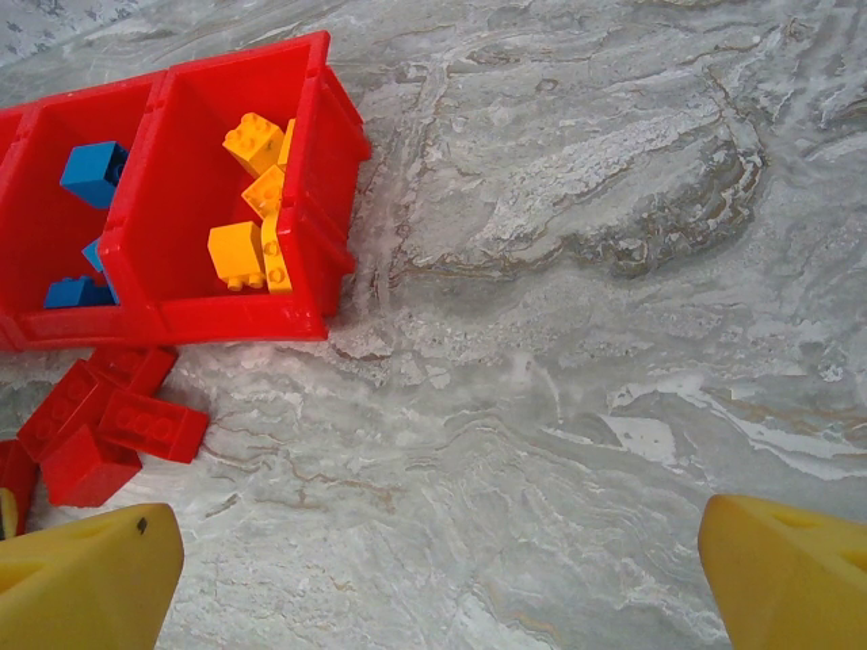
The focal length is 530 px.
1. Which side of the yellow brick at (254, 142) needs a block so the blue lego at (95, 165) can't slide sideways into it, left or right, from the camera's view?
left
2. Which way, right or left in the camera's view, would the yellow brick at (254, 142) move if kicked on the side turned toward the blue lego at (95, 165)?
right
